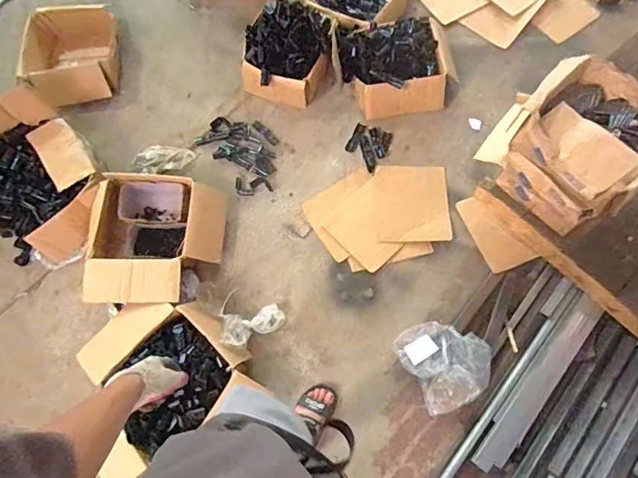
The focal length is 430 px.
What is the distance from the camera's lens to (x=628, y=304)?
131.9 cm

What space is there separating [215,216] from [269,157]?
1.111 feet

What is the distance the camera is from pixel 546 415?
50.90 inches

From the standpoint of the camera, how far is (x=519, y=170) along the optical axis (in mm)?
1261

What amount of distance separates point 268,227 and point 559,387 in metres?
1.085

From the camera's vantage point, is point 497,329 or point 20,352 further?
point 20,352

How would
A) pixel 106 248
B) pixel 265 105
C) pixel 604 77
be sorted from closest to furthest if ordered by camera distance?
pixel 604 77
pixel 106 248
pixel 265 105

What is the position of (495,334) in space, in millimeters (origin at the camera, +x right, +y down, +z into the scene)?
(575, 309, 1382)

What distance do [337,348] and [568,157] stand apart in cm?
89.3

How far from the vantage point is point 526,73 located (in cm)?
183.0

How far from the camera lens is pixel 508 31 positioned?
182.2 centimetres

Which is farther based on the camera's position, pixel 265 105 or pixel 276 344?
pixel 265 105

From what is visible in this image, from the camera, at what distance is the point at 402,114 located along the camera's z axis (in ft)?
5.481

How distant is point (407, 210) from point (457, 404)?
68.1 centimetres

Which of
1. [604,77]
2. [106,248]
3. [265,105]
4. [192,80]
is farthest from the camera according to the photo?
[192,80]

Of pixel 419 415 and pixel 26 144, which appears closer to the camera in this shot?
pixel 419 415

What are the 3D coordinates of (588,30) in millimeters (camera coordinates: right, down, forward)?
(1147, -889, 1795)

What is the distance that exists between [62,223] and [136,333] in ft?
1.755

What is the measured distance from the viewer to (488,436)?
1300mm

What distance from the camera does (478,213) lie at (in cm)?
152.3

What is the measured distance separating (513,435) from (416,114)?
116.1 centimetres

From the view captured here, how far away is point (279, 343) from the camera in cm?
143.0

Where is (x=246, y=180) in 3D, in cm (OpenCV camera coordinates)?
(-27.7, -22.4, 166.1)
